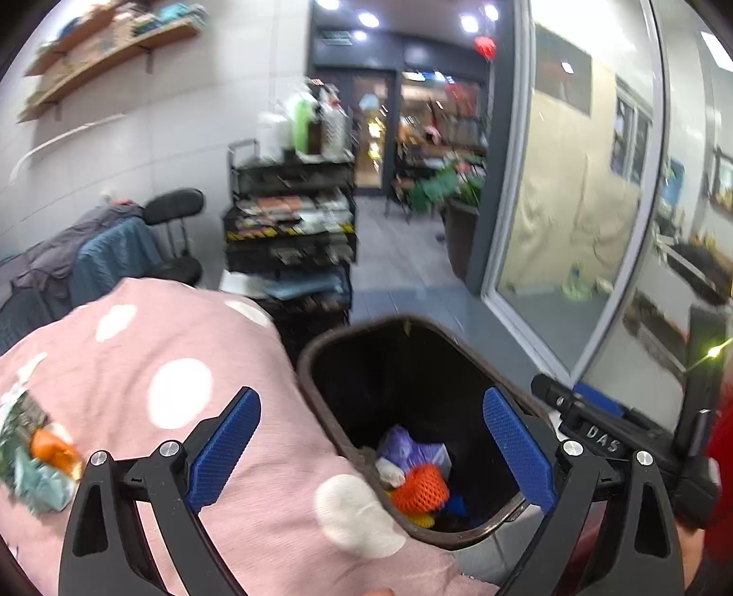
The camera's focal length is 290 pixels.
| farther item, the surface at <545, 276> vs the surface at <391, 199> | the surface at <391, 199> |
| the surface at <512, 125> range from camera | 4 feet |
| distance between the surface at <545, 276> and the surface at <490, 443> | 6 feet |
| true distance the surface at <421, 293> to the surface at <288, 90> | 5 feet |
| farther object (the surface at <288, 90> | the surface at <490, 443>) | the surface at <288, 90> |
